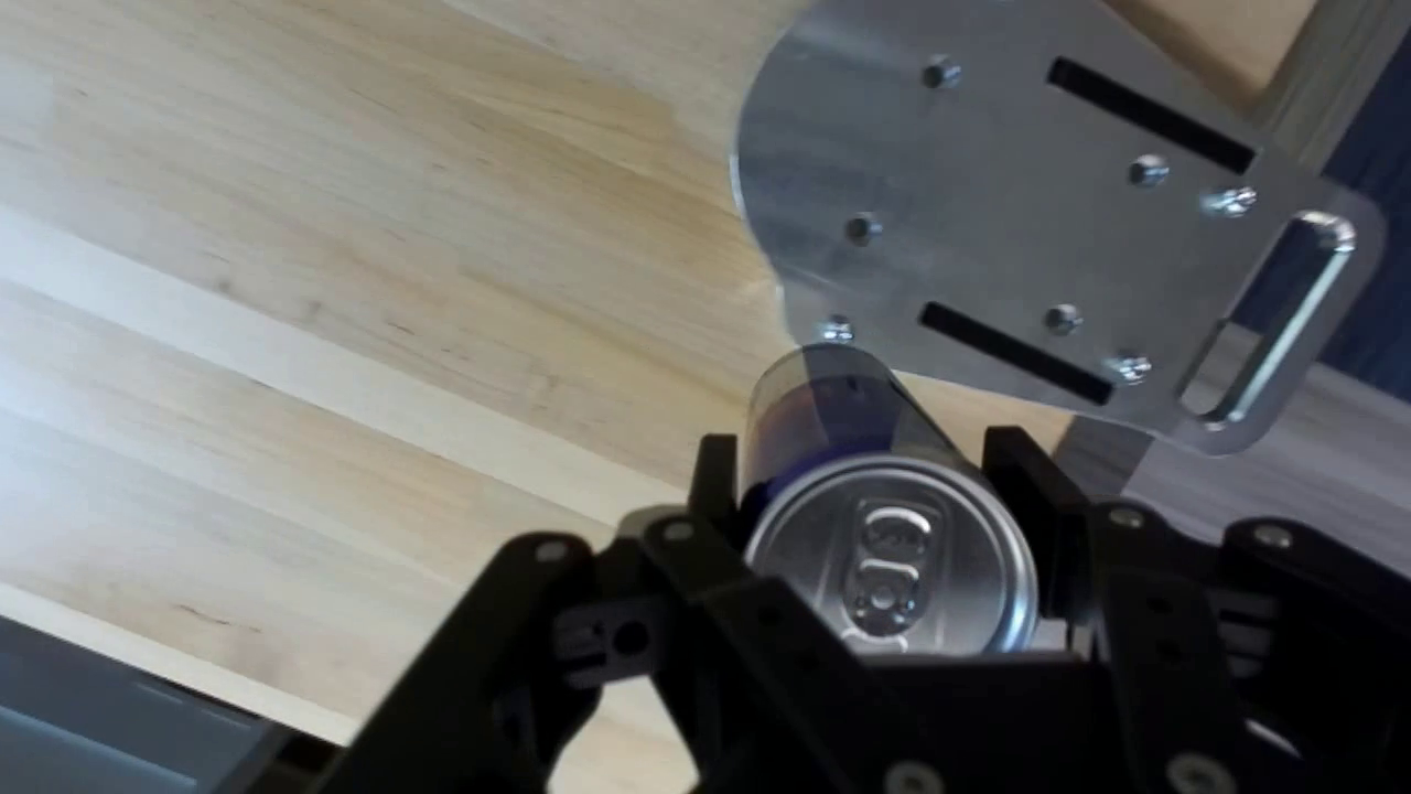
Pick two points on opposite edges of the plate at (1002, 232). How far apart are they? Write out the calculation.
Real size ≈ 28.2 cm
Edge pixels: (741, 111), (1361, 291)
Apparent size = √((1361 − 741)² + (291 − 111)²) = 646 px
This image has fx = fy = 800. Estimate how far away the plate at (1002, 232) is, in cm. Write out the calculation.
Depth = focal length × real size ÷ apparent size = 800 × 28.2 ÷ 646 = 34.9 cm
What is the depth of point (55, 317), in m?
0.40
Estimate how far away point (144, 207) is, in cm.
38.5
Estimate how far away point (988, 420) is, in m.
0.39
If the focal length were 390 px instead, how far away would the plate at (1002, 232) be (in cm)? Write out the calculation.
Depth = focal length × real size ÷ apparent size = 390 × 28.2 ÷ 646 = 17.0 cm
